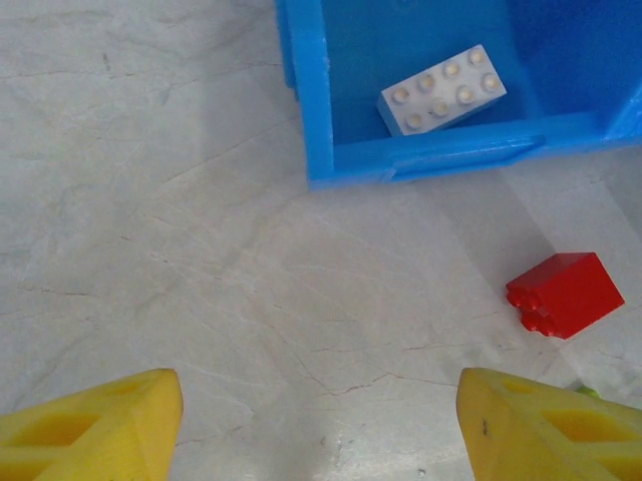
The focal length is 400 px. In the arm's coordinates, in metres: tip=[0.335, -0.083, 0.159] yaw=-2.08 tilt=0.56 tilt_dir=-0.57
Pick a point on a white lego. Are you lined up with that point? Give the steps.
White lego: at (437, 97)
Where the gripper would land: (307, 325)
Error right in the picture ≈ 0.072 m
Error up in the picture ≈ 0.126 m
Picture right, in the arm's axes = (cos(yaw), sin(yaw)) = (cos(-2.08), sin(-2.08)) = (-0.487, -0.873)
Picture up, in the arm's axes = (-sin(yaw), cos(yaw)) = (0.873, -0.487)
Move = error right × picture right + error up × picture up = 0.072 × (-0.487, -0.873) + 0.126 × (0.873, -0.487) = (0.075, -0.124) m
Target = tip + move = (0.335, -0.083) + (0.075, -0.124) = (0.410, -0.207) m
Distance to move = √(0.075² + (-0.124)²) = 0.145 m
Lined up (within 0.02 m)? 0.145 ≥ 0.02, so no
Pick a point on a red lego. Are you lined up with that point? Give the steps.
Red lego: at (567, 293)
Where the gripper would land: (307, 325)
Error right in the picture ≈ 0.135 m
Error up in the picture ≈ 0.018 m
Picture right, in the arm's axes = (cos(yaw), sin(yaw)) = (cos(-2.08), sin(-2.08)) = (-0.487, -0.873)
Picture up, in the arm's axes = (-sin(yaw), cos(yaw)) = (0.873, -0.487)
Move = error right × picture right + error up × picture up = 0.135 × (-0.487, -0.873) + 0.018 × (0.873, -0.487) = (-0.050, -0.127) m
Target = tip + move = (0.335, -0.083) + (-0.050, -0.127) = (0.285, -0.210) m
Distance to move = √((-0.050)² + (-0.127)²) = 0.136 m
Lined up (within 0.02 m)? 0.136 ≥ 0.02, so no
